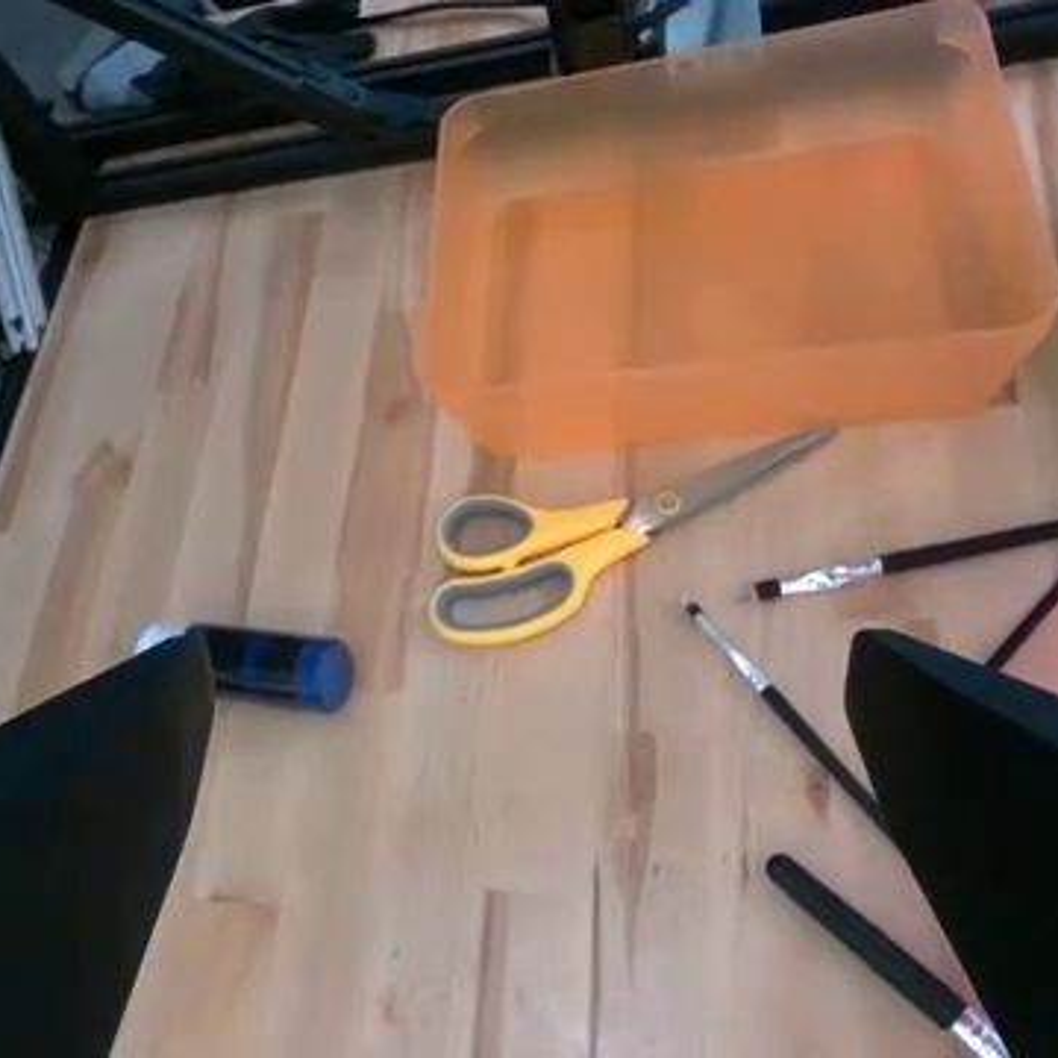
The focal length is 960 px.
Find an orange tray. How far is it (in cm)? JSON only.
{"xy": [745, 260], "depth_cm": 47.9}
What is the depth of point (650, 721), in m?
0.39
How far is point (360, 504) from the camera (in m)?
0.48
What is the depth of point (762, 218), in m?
0.49
